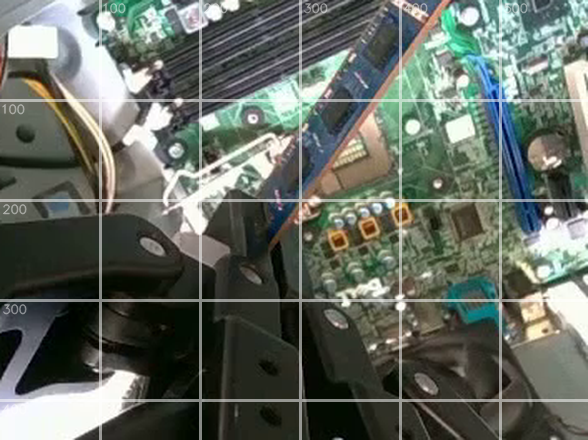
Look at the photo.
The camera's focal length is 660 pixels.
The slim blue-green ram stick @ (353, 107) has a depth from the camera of 13.9 centimetres.
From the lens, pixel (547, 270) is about 39.6 centimetres away.
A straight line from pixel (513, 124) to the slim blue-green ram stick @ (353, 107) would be 23.7 centimetres long.
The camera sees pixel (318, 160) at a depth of 14.4 centimetres.
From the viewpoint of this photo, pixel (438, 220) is 37.0 centimetres away.
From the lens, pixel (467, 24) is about 32.7 centimetres away.
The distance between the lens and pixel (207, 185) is 33.1 centimetres.
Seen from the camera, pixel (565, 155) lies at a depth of 36.3 centimetres.
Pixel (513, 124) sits 35.2 centimetres from the camera.
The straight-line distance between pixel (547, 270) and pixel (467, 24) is 15.5 centimetres.
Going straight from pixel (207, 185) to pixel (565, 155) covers 18.9 centimetres.
